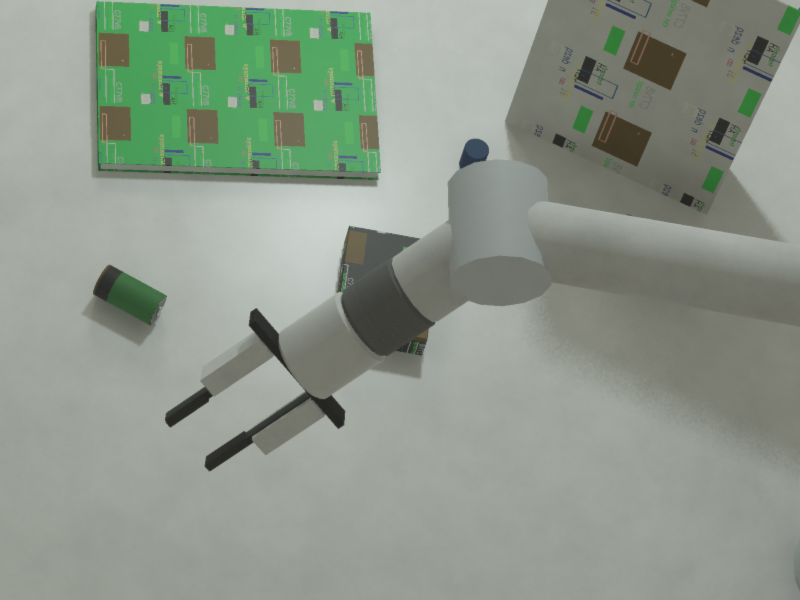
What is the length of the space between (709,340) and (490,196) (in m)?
0.43

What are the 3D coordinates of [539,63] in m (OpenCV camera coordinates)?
(0.108, -0.184, 2.412)

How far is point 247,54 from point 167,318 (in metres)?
0.24

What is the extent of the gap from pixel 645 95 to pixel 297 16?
30.0cm

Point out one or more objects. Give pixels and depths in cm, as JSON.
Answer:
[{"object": "battery", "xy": [129, 294], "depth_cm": 233.3}, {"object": "book", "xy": [235, 91], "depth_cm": 245.1}]

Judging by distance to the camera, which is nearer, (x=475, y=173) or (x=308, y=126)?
(x=475, y=173)

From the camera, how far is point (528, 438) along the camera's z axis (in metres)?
2.36

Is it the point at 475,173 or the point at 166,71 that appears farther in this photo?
the point at 166,71

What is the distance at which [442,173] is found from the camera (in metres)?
2.46

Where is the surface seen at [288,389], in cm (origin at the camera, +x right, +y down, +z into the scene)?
(-8.4, 6.8, 234.4)

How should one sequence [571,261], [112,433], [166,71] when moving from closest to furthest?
1. [571,261]
2. [112,433]
3. [166,71]

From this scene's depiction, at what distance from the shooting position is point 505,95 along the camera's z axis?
250.5 cm

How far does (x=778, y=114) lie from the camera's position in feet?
8.33

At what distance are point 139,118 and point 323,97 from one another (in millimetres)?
149

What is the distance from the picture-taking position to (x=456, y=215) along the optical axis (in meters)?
2.06

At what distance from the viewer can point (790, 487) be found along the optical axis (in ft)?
7.79

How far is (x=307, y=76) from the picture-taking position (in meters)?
2.47

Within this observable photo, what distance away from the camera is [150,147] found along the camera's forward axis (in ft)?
7.92
